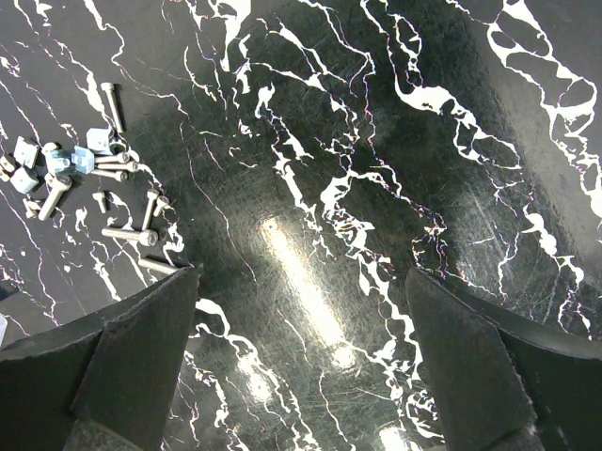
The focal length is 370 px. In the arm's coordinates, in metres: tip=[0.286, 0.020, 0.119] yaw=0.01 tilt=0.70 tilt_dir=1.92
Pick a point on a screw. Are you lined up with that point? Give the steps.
Screw: pixel (147, 237)
Spot straight below the gripper: (345, 225)
Offset right in the picture: about -0.150 m
Offset up in the picture: about -0.014 m
Picture right, in the arm's axes = (cos(yaw), sin(yaw)) = (cos(0.01), sin(0.01)) = (1.000, 0.010)
Picture up, in the arm's axes = (-sin(yaw), cos(yaw)) = (-0.010, 1.000)
Move = offset right * picture right + offset up * picture up = -0.150 * (1.000, 0.010) + (-0.014) * (-0.010, 1.000) = (-0.150, -0.015) m
Goal = tip + move = (0.286, 0.020) + (-0.150, -0.015) = (0.136, 0.005) m
Length of the move = sqrt((-0.150)^2 + (-0.015)^2) = 0.151 m
Lined up (within 0.02 m)? 0.151 >= 0.02, so no
